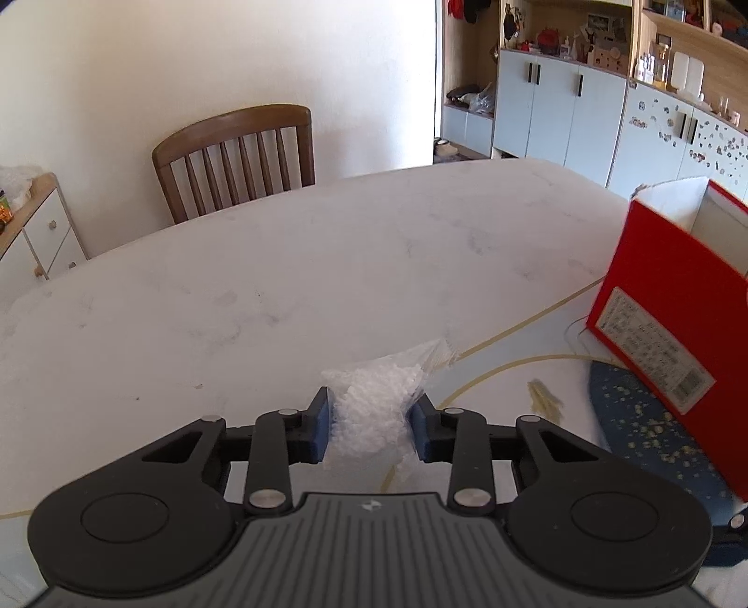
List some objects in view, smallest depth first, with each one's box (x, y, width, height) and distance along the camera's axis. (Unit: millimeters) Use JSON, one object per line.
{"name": "brown wooden chair", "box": [152, 104, 163, 119], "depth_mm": 778}
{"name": "white cabinet", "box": [564, 66, 63, 120], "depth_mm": 1438}
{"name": "white cabinet", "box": [526, 57, 52, 108], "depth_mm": 1603}
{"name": "white cabinet", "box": [493, 50, 44, 108], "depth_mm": 1895}
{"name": "white drawer cabinet", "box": [441, 105, 52, 52], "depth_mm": 2462}
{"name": "white cabinet", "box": [441, 105, 26, 40], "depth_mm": 2613}

